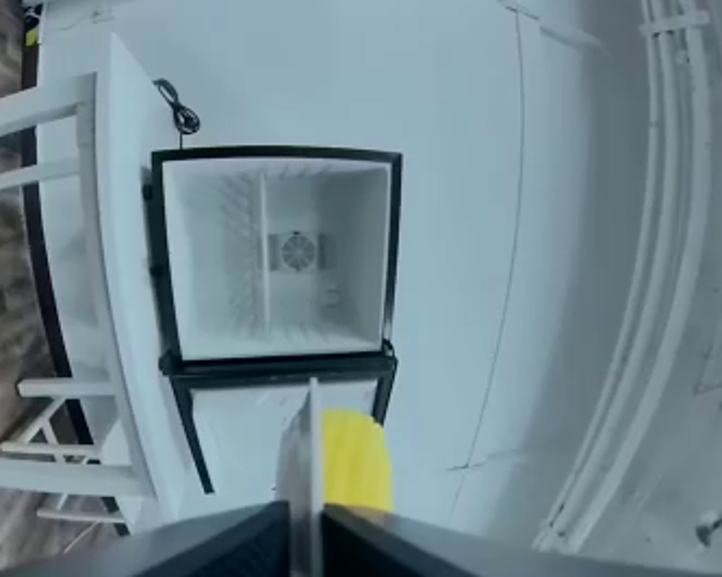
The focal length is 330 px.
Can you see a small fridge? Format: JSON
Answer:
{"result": true}
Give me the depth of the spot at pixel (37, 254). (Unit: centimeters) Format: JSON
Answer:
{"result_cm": 92.9}
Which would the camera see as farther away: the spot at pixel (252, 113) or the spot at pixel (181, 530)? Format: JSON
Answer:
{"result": "spot at pixel (252, 113)"}
